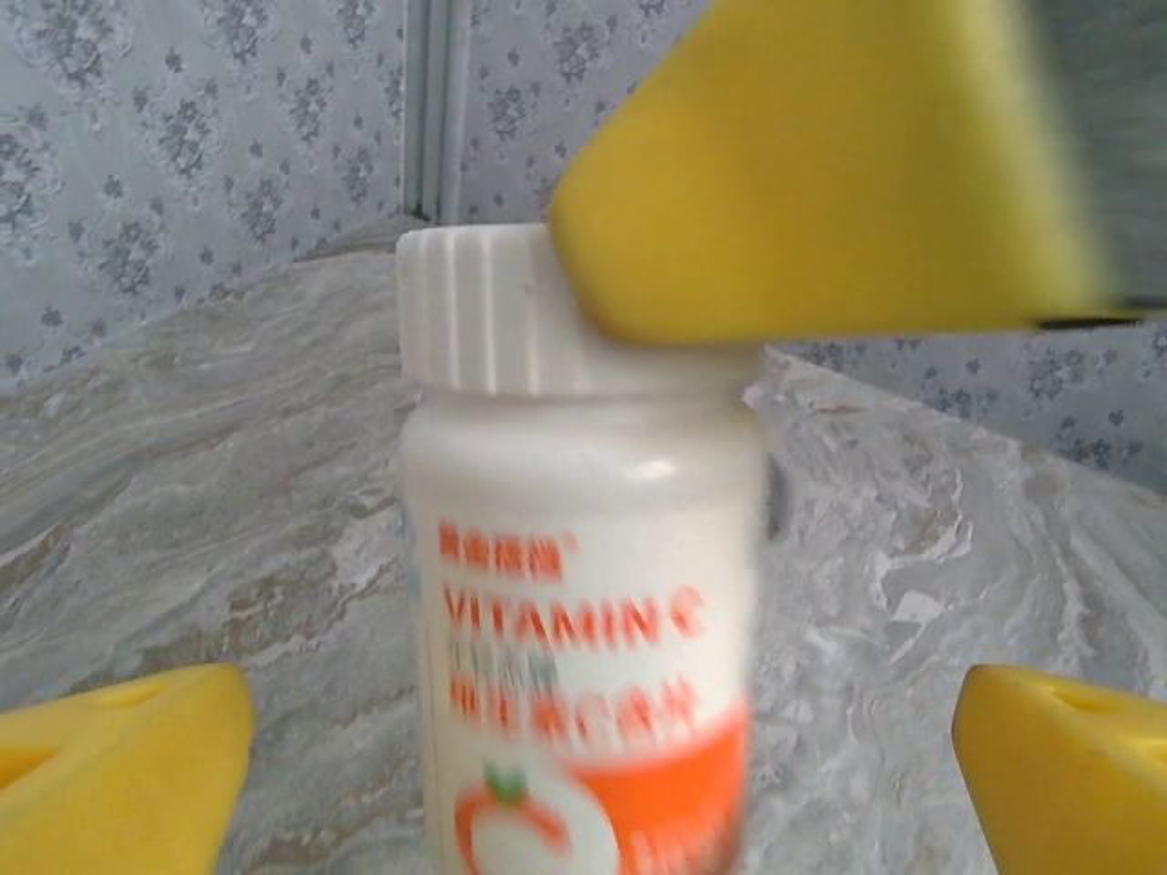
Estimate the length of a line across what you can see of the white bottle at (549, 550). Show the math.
Physical size ≈ 3.8 cm
Edge pixels: (413, 553), (759, 546)
Size in the image = √((759 - 413)² + (553 - 546)²) = 346 px
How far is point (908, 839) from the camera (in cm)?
28.6
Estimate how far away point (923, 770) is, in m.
0.311
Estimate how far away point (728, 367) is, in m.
0.069
